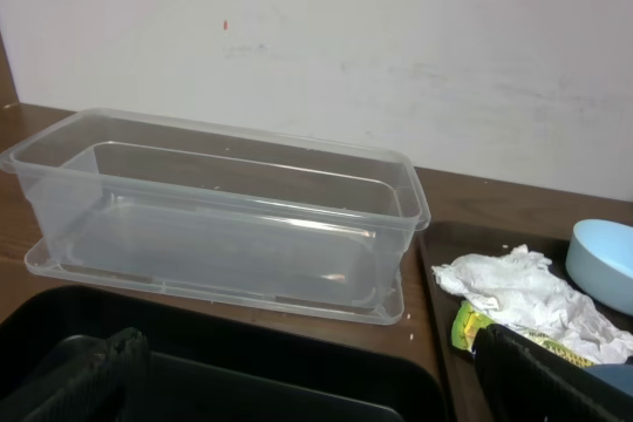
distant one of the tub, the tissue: the tissue
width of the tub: 0.171 meters
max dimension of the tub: 0.299 meters
